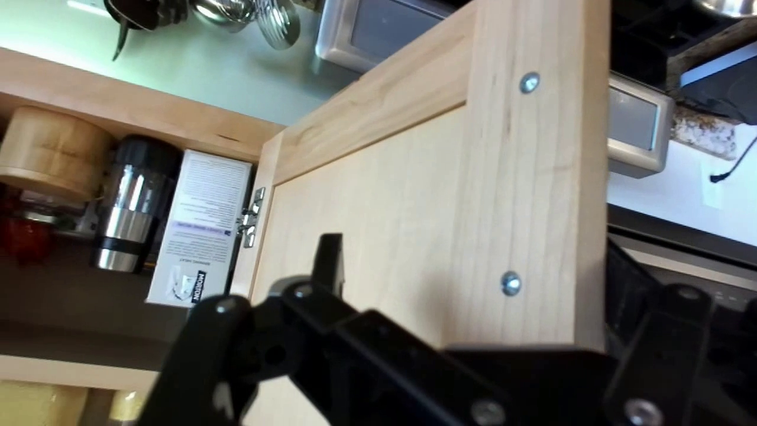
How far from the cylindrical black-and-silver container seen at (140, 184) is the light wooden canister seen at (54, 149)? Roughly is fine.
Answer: 8 cm
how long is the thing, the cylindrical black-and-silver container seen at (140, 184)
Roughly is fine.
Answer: 14 cm
